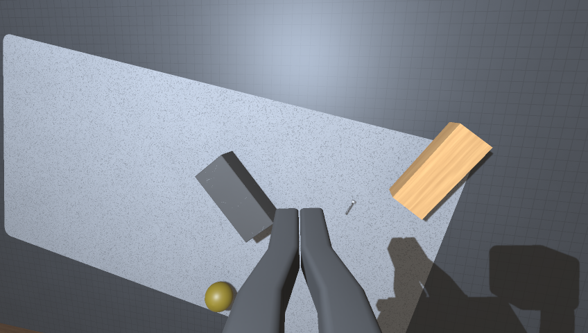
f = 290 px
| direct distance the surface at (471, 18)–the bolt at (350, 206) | 26 centimetres |
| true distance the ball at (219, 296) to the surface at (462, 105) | 41 centimetres |
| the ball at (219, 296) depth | 41 centimetres |
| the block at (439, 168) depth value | 32 centimetres |
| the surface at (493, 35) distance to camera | 32 centimetres |
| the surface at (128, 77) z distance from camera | 41 centimetres |
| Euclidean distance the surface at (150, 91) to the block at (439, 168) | 39 centimetres |
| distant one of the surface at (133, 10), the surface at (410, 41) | The surface at (133, 10) |
